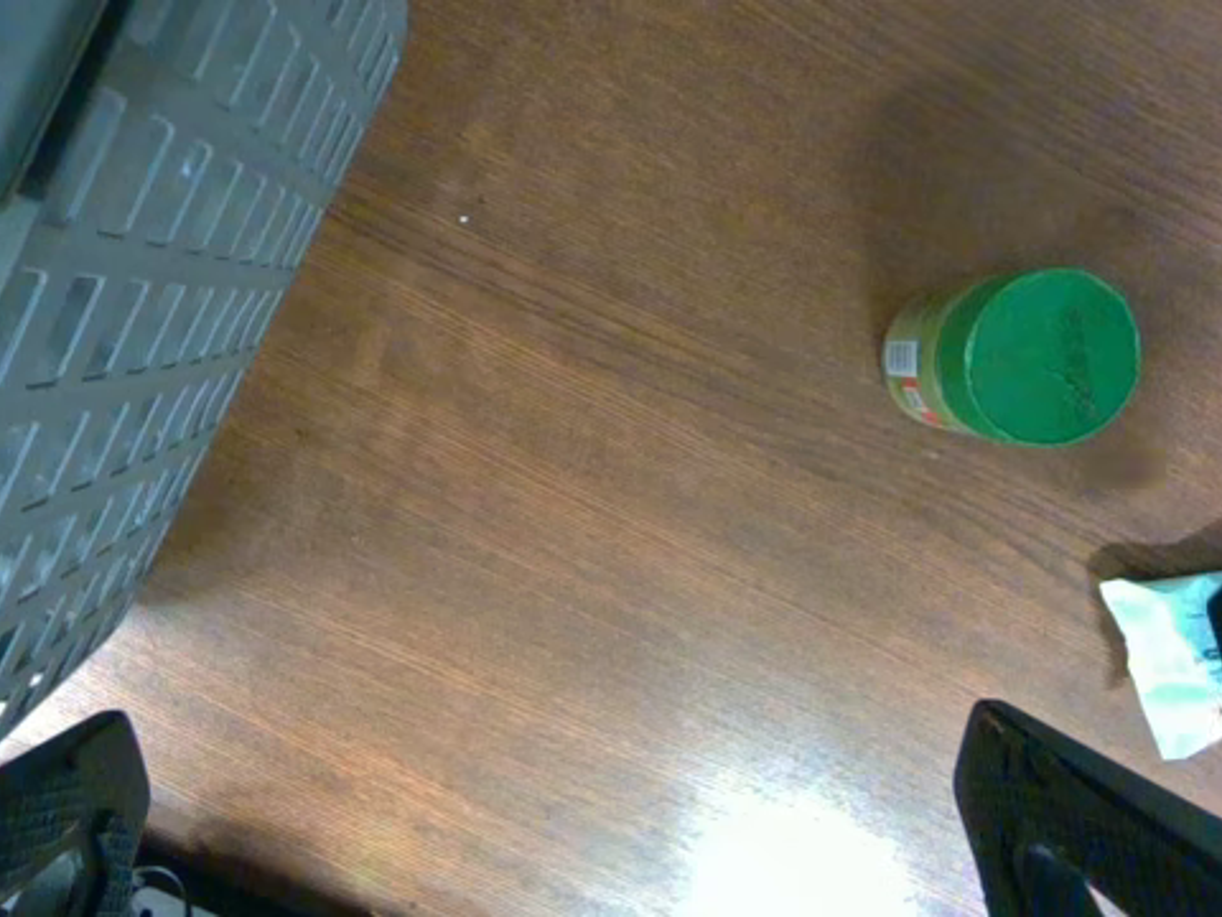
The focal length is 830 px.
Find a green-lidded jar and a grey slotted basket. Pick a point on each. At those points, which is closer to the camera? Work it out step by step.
Green-lidded jar: at (1017, 352), depth ≈ 30.4 cm
Grey slotted basket: at (59, 334), depth ≈ 18.3 cm
Compare the depths: 18.3 < 30.4
Answer: grey slotted basket
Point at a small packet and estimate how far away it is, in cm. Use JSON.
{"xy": [1174, 661], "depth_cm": 38.7}
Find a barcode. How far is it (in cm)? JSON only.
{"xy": [902, 352], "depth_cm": 36.0}
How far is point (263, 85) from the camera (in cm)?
21.9
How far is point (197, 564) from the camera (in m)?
0.405
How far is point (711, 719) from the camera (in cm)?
41.0
